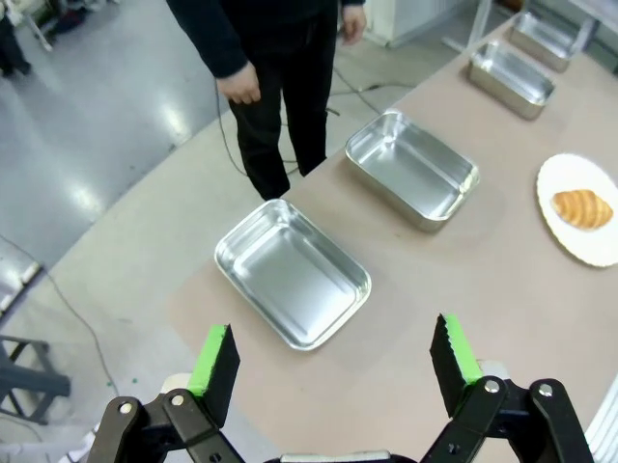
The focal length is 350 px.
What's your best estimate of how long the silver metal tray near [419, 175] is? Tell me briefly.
I make the silver metal tray near [419, 175] about 18.7cm.
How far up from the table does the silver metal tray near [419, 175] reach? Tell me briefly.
Its top is 5.3cm up.
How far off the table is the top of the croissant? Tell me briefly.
Its top is 4.7cm up.
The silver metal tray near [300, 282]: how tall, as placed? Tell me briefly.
Its top is 4.8cm up.
